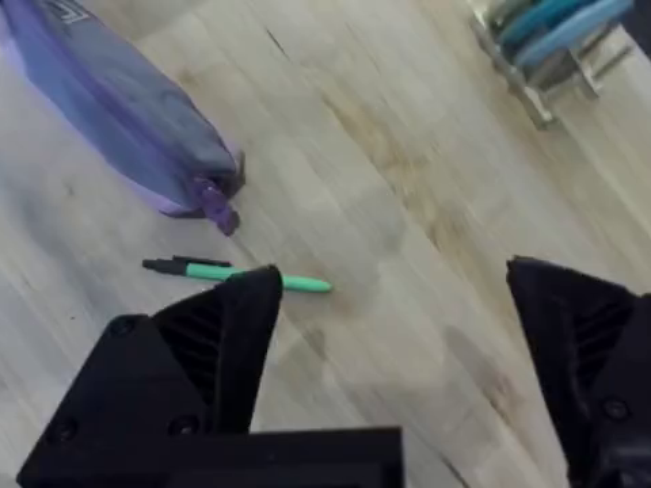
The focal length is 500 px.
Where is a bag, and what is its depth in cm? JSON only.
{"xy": [129, 109], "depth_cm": 31.2}
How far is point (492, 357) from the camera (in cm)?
43.2
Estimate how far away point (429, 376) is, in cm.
41.8
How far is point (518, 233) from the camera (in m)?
0.46
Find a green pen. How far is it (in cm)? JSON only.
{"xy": [179, 266], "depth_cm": 39.0}
